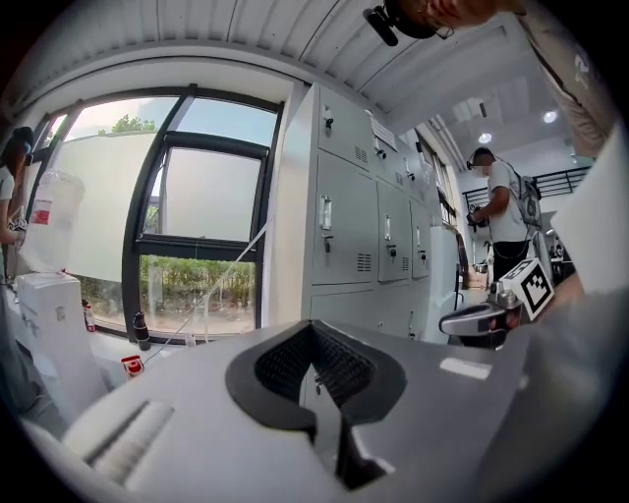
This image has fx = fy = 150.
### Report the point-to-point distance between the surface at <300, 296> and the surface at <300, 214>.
238 millimetres

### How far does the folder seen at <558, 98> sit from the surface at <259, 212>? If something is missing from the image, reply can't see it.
can't see it

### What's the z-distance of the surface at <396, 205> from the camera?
639 millimetres

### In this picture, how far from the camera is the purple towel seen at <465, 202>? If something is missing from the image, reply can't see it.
can't see it

